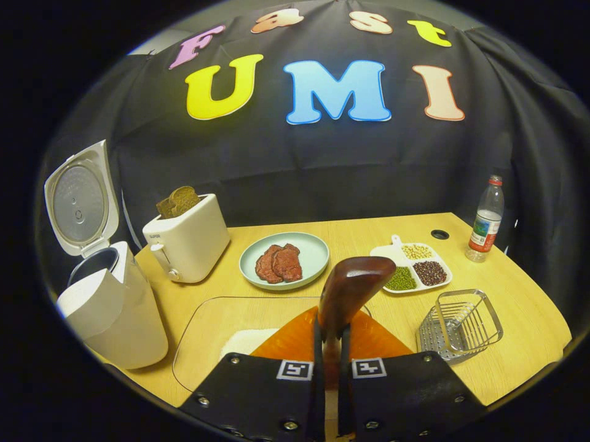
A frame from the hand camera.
I'd like to know which is nearer the camera: the surface at <472, 269> or the wooden spoon seen at <347, 291>. Answer: The wooden spoon seen at <347, 291>, by the look of it.
In this picture, how far from the camera is the surface at <243, 260>? Answer: 44.2 cm, roughly.
How far away does the surface at <397, 351> sit from the point where this was shot? Answer: Roughly 6.7 cm.
What's the camera's distance to the surface at <189, 263>? Answer: 38.8 cm.
Tell me if the surface at <265, 316> is beyond 60 cm from the camera. Yes or no? Answer: No
Could you tell me how far apart the surface at <472, 269> and the wooden spoon seen at <347, 291> really are? Answer: Looks like 41.3 cm.
Say the depth of the surface at <326, 103>. Answer: Estimated at 52.1 cm.
What's the distance to the surface at <161, 237> from the camera position? Answer: 34.0 cm.
